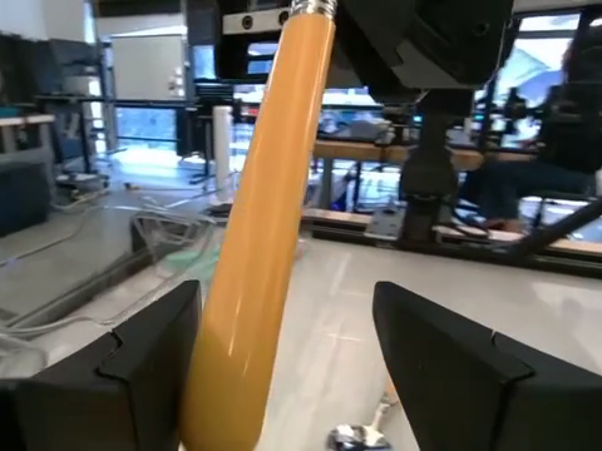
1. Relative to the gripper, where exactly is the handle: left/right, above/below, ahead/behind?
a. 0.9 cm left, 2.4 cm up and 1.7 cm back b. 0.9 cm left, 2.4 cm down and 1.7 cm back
a
